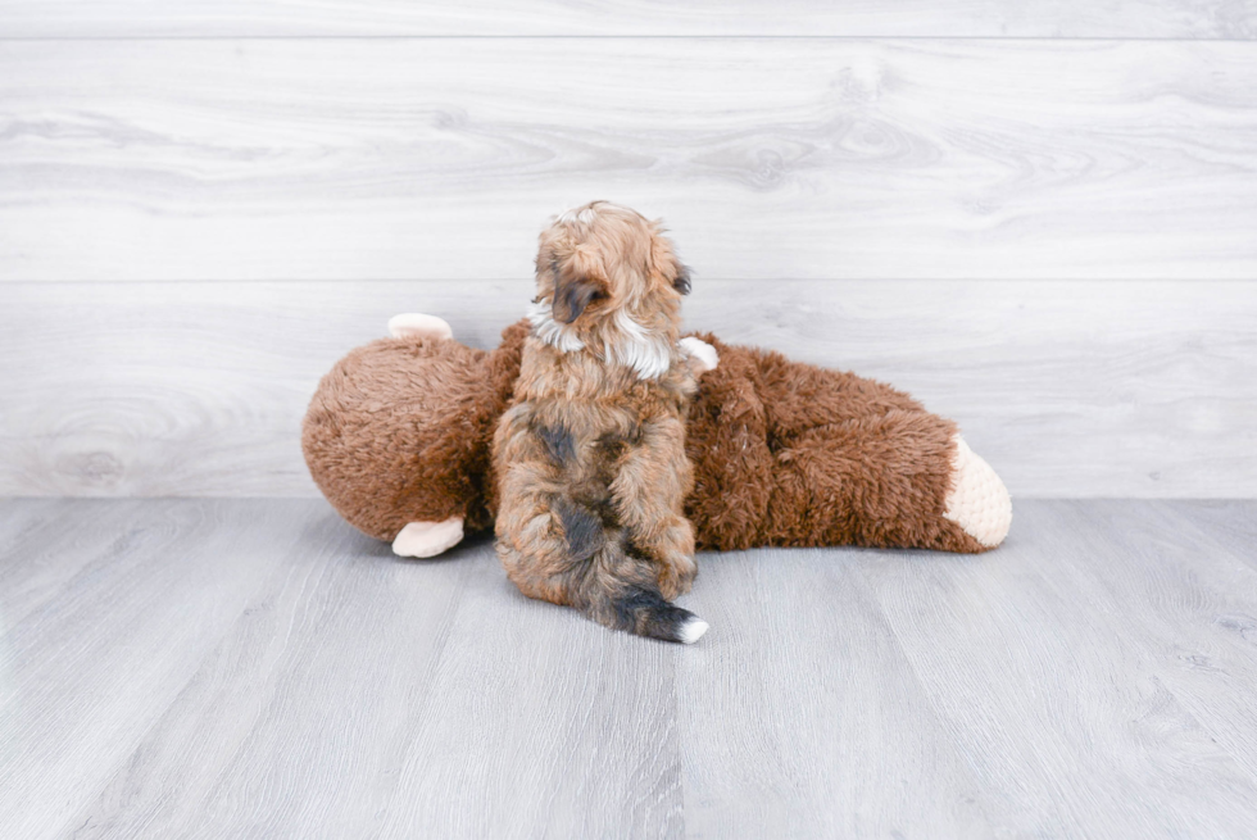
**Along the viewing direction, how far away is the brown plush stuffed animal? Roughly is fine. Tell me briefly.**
The depth is 76 centimetres.

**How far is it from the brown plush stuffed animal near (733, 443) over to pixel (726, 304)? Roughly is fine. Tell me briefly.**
About 12 centimetres, straight-line.

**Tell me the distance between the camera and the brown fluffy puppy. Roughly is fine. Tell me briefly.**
Roughly 70 centimetres from the viewpoint.

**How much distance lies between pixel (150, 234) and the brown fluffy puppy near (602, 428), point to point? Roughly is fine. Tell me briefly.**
37 centimetres

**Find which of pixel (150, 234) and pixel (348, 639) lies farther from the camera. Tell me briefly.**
That would be pixel (150, 234).

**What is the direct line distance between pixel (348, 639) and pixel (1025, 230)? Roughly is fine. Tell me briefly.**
That's roughly 52 centimetres.

